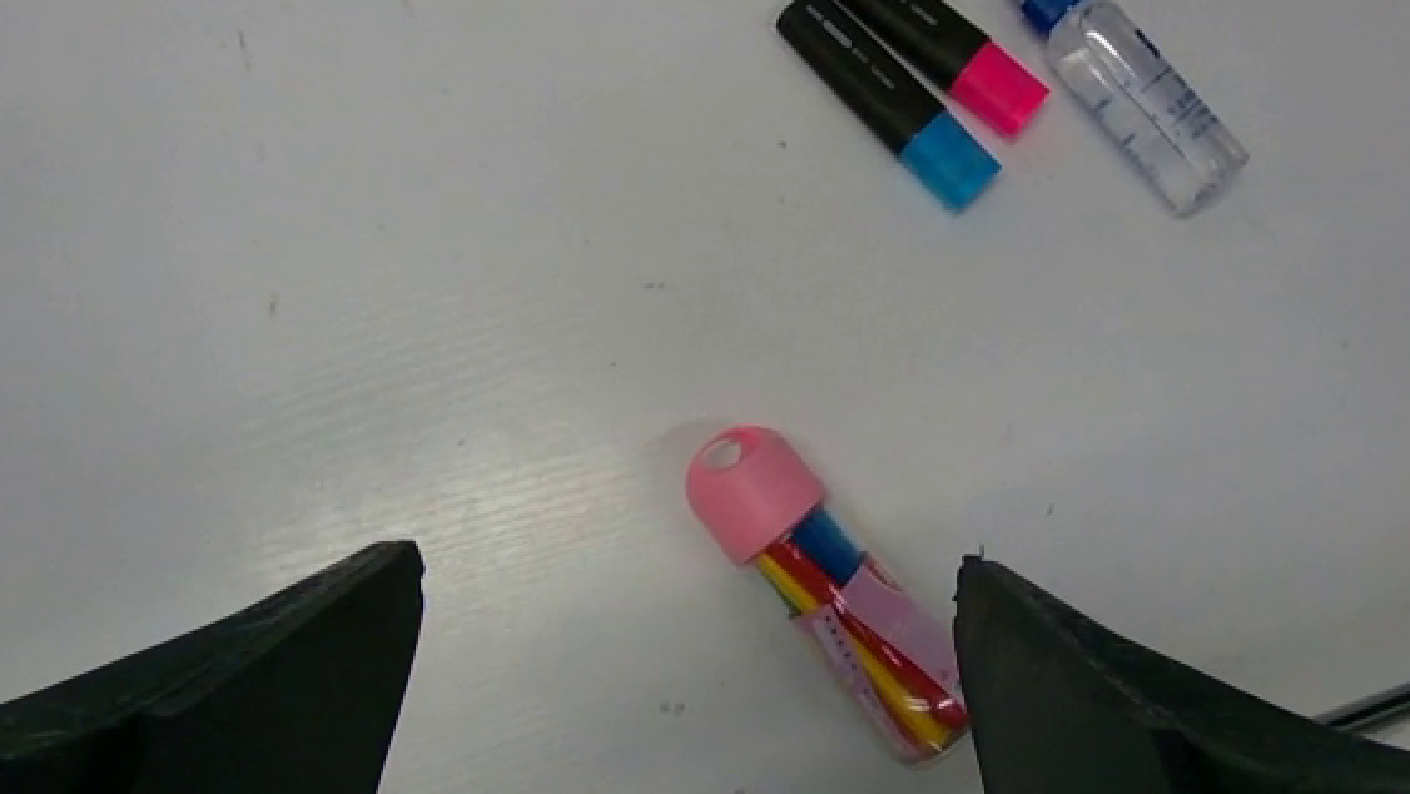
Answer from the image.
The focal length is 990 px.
The true width of the blue-ended marker at column 902, row 113 is 1.0 inches.
The estimate for the length of the blue-ended marker at column 902, row 113 is 4.1 inches.
The pink-ended marker at column 925, row 28 appears at a camera distance of 15.1 inches.
The pink-ended marker at column 925, row 28 lies at a distance from the blue-ended marker at column 902, row 113 of about 1.5 inches.
